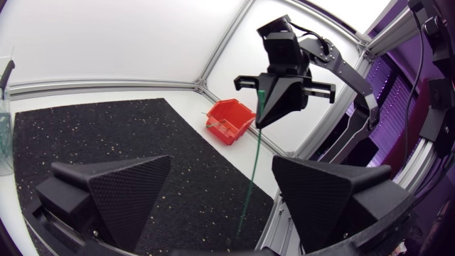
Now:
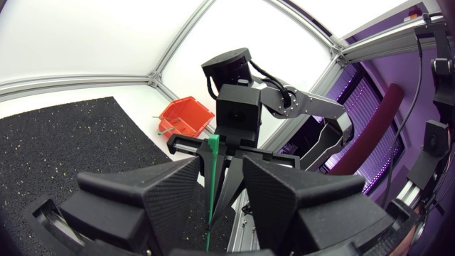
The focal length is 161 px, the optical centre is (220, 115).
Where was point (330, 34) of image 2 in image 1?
[354, 31]
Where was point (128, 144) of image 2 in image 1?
[179, 135]
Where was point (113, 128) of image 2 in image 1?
[165, 122]
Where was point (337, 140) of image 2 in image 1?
[364, 123]
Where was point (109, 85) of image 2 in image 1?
[160, 89]
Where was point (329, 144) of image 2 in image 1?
[357, 128]
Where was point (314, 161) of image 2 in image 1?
[344, 144]
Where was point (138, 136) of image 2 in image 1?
[188, 130]
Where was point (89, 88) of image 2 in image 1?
[142, 91]
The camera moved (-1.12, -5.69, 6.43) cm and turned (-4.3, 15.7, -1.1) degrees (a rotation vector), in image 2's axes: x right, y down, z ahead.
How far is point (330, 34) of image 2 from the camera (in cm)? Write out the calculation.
Same point in image 1: (354, 31)
Lens distortion: too large to triangulate
Depth by eye ~ 57.4 cm
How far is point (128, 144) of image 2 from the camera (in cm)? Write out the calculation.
Same point in image 1: (179, 135)
Lens distortion: too large to triangulate
Depth by eye ~ 39.6 cm
